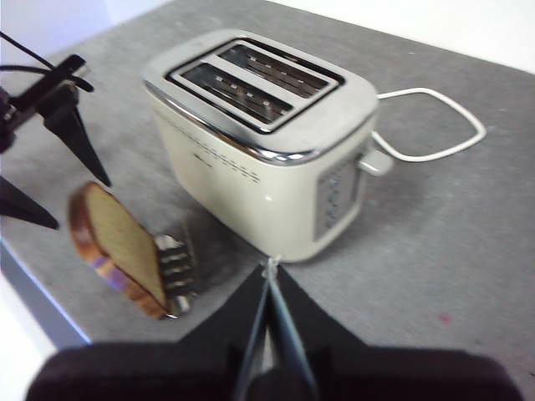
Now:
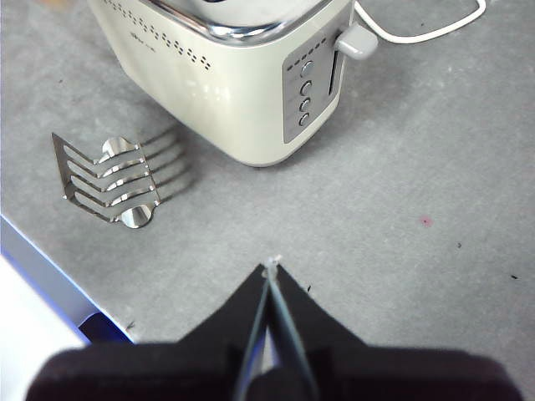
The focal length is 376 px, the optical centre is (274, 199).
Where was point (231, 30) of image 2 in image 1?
[277, 154]
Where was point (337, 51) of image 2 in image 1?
[359, 169]
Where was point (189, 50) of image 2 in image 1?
[242, 168]
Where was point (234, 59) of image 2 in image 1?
[278, 175]
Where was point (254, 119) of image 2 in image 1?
[289, 222]
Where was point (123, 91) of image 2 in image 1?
[173, 197]
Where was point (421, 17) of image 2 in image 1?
[428, 140]
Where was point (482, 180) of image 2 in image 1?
[496, 281]
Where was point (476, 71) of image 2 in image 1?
[479, 185]
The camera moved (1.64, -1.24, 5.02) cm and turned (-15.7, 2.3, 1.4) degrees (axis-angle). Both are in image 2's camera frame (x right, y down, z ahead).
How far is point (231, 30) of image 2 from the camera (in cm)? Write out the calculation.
Same point in image 1: (277, 154)
Lens distortion: small
Corrected for the turn = (277, 154) rotated by (15.7, -2.3, -1.4) degrees = (259, 43)
Shift in x = 259 - 231 = 28 px
Pixels from centre = 259 - 274 = -15 px
Depth = (focal length * move right - pixels from centre * move ahead) / shift = (376 * 1.64 - (-15) * 5.02) / 28 = (616.64 - (-75.3)) / 28 = 691.94 / 28 = 24.7 cm
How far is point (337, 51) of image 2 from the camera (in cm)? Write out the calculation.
Same point in image 1: (359, 169)
Lens distortion: small
Corrected for the turn = (359, 169) rotated by (15.7, -2.3, -1.4) degrees = (346, 59)
Shift in x = 346 - 337 = 9 px, too small to triangulate
Estimated depth ≈ 32.0 cm
